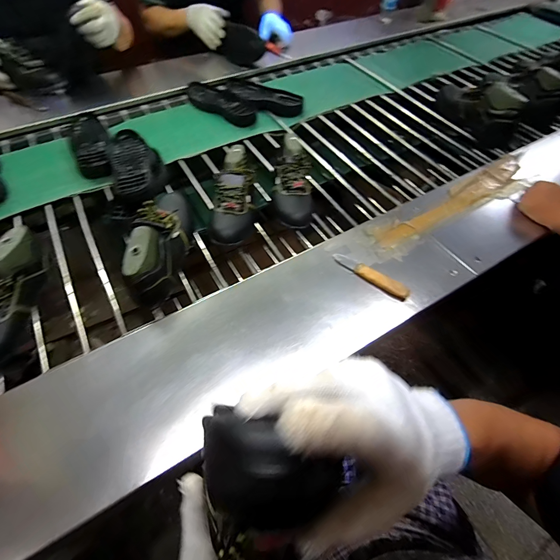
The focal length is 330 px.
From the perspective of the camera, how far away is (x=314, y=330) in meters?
0.58

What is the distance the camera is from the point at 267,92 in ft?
3.65

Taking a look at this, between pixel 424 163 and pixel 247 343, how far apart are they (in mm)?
755

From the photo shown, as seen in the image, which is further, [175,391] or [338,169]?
[338,169]

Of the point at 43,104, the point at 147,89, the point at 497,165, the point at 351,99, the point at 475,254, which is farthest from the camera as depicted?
the point at 147,89

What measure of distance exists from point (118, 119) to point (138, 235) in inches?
25.62

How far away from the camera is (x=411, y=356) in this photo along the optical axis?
1282 mm

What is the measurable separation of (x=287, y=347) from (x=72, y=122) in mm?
978

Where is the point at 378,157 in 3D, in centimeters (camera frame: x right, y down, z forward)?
(29.1, -36.1, 96.3)

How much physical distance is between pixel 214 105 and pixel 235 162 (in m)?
0.44

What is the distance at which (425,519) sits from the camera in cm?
48.5

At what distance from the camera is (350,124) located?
105.7cm

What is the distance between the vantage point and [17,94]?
1.02 metres

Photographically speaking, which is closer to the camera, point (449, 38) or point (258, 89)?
point (258, 89)

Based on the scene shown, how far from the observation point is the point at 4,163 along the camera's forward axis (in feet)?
2.93

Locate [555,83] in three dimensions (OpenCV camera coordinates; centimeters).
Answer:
(84.8, -60.5, 100.3)

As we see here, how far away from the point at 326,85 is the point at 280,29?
28.3 cm

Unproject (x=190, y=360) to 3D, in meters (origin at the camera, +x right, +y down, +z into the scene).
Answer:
(-0.149, 0.134, 0.540)

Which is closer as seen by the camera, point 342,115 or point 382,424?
point 382,424

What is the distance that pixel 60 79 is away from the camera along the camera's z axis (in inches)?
41.18

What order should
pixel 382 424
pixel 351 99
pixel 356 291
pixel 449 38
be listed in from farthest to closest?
pixel 449 38, pixel 351 99, pixel 356 291, pixel 382 424

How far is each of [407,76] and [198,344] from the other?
1391mm

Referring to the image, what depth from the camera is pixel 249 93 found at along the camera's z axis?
111.7 centimetres
